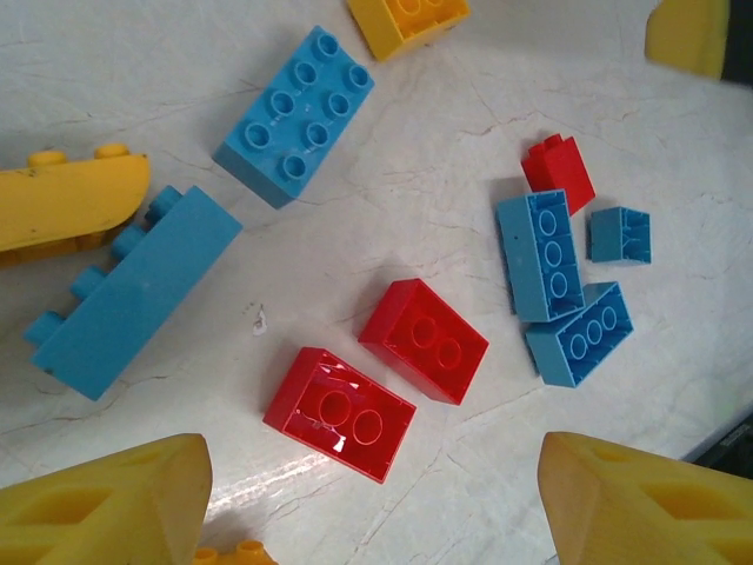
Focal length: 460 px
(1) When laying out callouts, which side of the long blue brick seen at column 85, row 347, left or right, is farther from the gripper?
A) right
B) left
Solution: B
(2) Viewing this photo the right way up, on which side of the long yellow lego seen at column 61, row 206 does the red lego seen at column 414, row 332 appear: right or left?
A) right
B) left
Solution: A
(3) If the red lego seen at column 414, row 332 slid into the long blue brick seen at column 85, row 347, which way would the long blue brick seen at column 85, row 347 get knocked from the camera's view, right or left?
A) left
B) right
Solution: A
